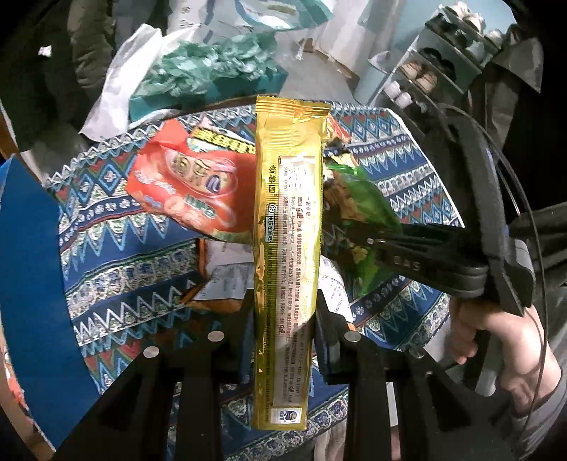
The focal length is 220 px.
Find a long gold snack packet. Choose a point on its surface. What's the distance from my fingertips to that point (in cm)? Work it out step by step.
Where the fingertips would meet: at (281, 295), depth ≈ 13.1 cm
Long gold snack packet: at (287, 248), depth ≈ 9.7 cm
Ahead = object depth − fingertip depth = 9.7 − 13.1 = -3.4 cm
Right of the fingertips ≈ 0.2 cm
Down from the fingertips ≈ -3.1 cm
Distance = √(ahead² + right² + down²) = √((-3.4)² + 0.2² + (-3.1)²) = 4.6 cm
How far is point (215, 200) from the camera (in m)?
0.179
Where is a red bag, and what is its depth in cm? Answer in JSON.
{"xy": [184, 181], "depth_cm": 17.3}
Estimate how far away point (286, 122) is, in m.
0.099
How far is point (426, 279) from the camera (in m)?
0.117
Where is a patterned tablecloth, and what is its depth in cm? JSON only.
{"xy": [117, 269], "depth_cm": 16.0}
